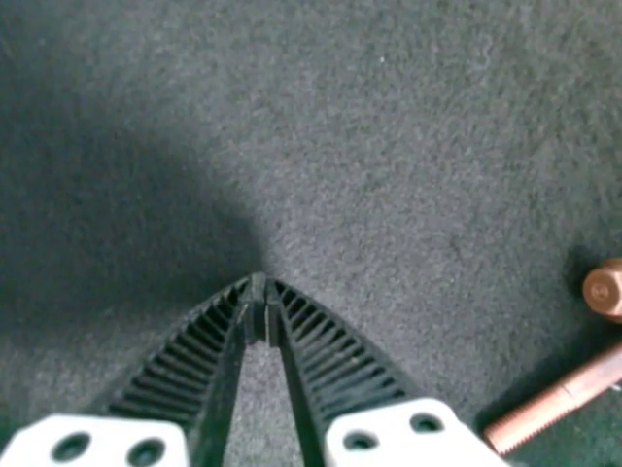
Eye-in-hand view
What depth would a depth sensor at the camera report for the point at (371,28)? No need to be exact.
0.15 m

From this vantage point, how far off is the point at (88,193)? No need to be exact.
0.14 m

distance from camera to the point at (144,179)? No need to be exact.
0.14 m

